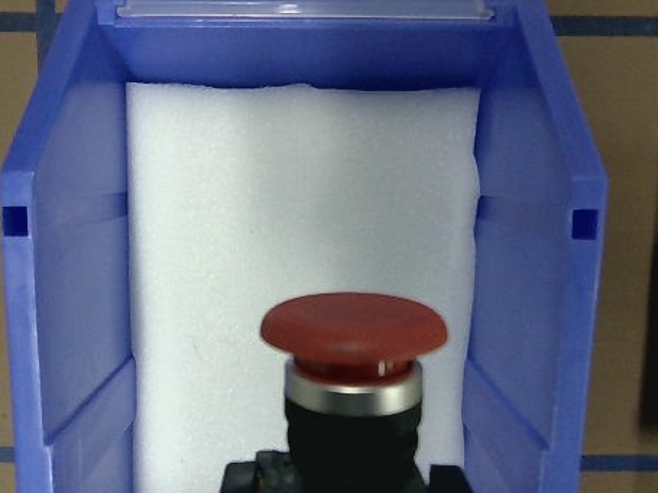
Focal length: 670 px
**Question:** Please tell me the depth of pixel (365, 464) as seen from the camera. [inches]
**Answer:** 5.3 inches

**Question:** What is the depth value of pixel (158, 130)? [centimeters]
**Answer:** 32.2 centimeters

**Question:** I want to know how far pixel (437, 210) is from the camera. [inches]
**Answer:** 13.1 inches

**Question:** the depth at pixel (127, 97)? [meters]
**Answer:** 0.319 meters

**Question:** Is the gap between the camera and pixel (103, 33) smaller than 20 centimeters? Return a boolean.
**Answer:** false

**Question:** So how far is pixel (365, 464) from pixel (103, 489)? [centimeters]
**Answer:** 20.5 centimeters

